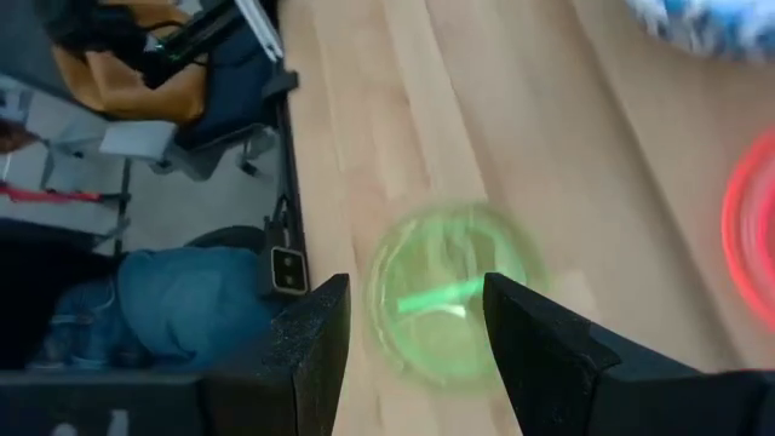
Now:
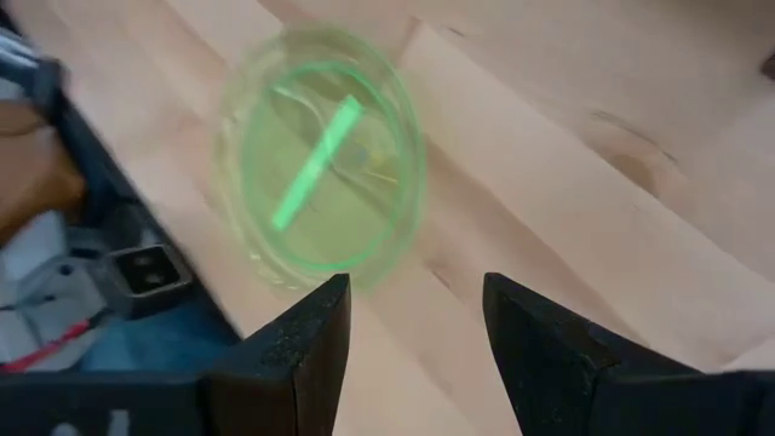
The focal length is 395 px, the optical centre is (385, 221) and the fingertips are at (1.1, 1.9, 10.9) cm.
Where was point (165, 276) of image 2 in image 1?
[295, 282]
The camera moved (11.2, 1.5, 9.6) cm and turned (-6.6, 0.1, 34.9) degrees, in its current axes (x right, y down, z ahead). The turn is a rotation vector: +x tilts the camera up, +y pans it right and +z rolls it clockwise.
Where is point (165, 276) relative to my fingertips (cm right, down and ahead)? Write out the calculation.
Same point in image 1: (295, 282)
Lens distortion: small
Corrected for the turn = (295, 282) rotated by (6.6, -0.1, -34.9) degrees = (333, 279)
Disparity in x = 333 - 165 = 168 px
Pixels from centre = 333 - 385 = -52 px
Depth = (focal length * move right - pixels from centre * move ahead) / disparity = (395 * 11.2 - (-52) * 9.6) / 168 = (4424 - (-499.2)) / 168 = 4923.2 / 168 = 29.3 cm
Right of the camera = (x - centre x) * depth / focal length = (165 - 385) * 29.3 / 395 = -16.3 cm
Down from the camera = (y - centre y) * depth / focal length = (276 - 221) * 29.3 / 395 = 4.1 cm
Offset = (right, down, depth) - fingertips = (-16.3, 4.1, 29.3) - (1.1, 1.9, 10.9) = (-17.4, 2.2, 18.4) cm
Between the fingers? no
